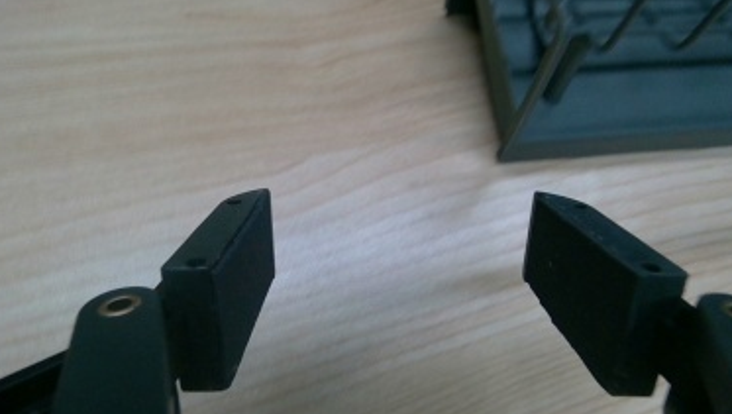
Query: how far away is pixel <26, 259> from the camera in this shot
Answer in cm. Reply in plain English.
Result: In this image, the depth of pixel <26, 259> is roughly 13.6 cm.
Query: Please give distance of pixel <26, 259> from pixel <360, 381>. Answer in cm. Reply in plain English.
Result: The straight-line distance between pixel <26, 259> and pixel <360, 381> is 11.4 cm.
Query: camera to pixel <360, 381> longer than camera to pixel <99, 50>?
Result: no
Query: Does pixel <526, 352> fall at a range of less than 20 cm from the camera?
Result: yes
